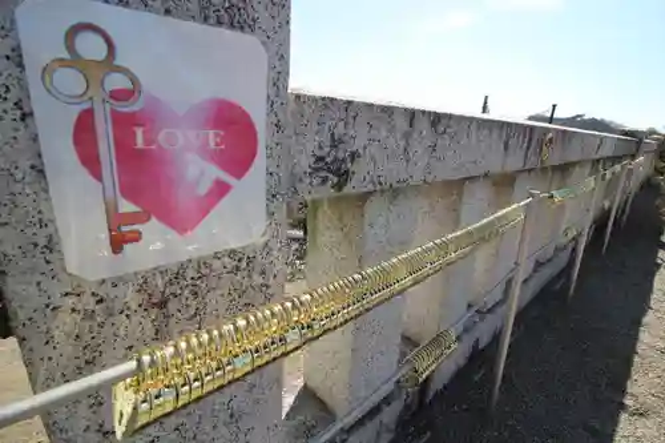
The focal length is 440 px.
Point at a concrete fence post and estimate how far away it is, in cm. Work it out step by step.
Location: (343, 257)
Opposite edges: (343, 414), (365, 196)
Apparent span = √((365 − 343)² + (414 − 196)²) = 219 px
Actual span ≈ 46.0 cm
Distance from the camera = focal length × actual span ÷ apparent span = 440 × 46.0 ÷ 219 = 92.4 cm
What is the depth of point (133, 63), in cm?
45.7
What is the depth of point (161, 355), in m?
0.401
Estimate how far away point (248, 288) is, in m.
0.628
